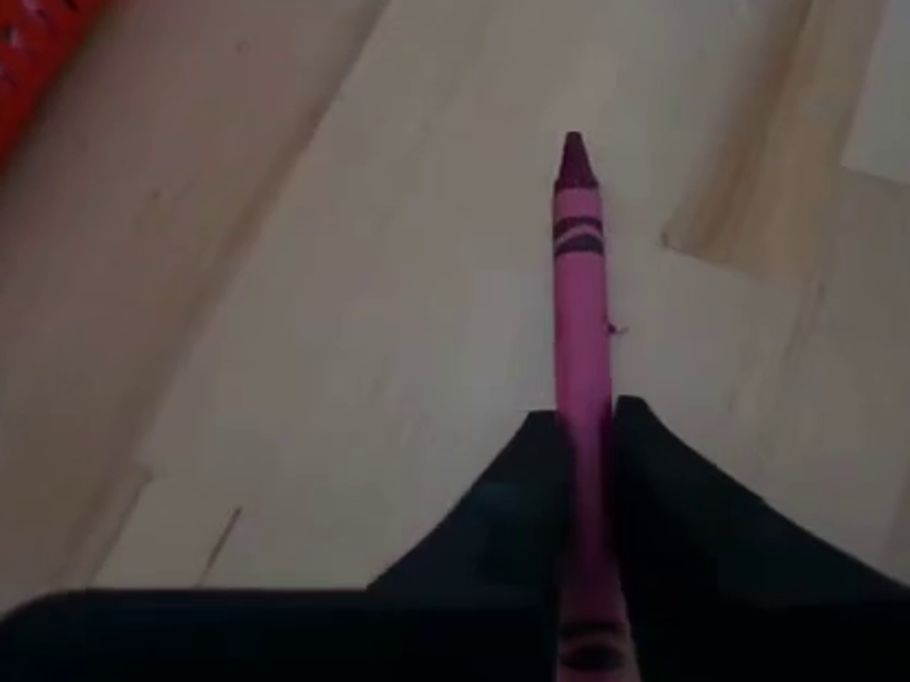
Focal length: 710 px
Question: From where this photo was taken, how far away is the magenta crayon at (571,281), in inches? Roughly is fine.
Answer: 4 inches

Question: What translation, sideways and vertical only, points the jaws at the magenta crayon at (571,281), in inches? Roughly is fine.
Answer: 0 inches to the left and 1 inch up

